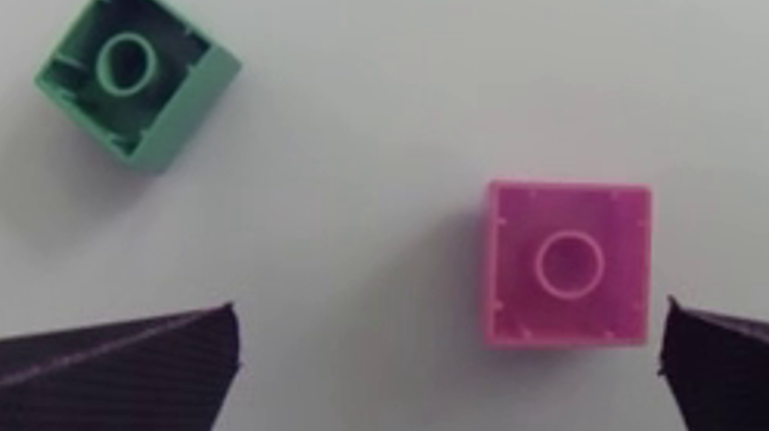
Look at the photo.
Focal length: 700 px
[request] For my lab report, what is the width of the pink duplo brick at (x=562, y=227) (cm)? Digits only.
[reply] 3.0
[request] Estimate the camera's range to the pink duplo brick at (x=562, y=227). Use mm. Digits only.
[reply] 124
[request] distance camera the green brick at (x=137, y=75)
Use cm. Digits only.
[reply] 14.0
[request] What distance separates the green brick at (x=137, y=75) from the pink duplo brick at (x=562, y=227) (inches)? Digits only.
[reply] 3.7
